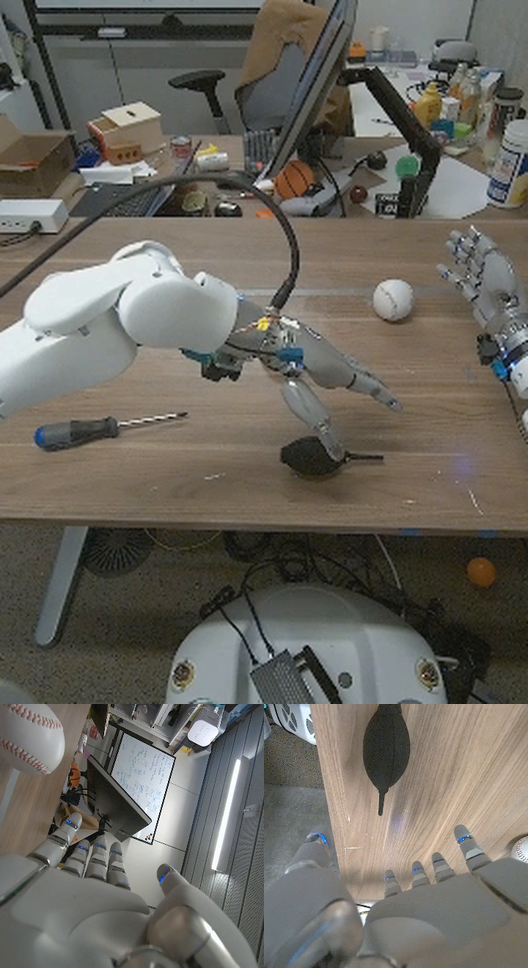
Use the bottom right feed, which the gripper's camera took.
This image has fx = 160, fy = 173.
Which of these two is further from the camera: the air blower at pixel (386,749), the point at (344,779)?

point at (344,779)

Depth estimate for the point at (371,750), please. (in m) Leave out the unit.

0.18

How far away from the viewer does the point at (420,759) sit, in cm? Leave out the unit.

23

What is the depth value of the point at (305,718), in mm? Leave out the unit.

649

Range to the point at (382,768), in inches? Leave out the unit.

7

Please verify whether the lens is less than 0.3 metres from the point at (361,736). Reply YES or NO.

YES.

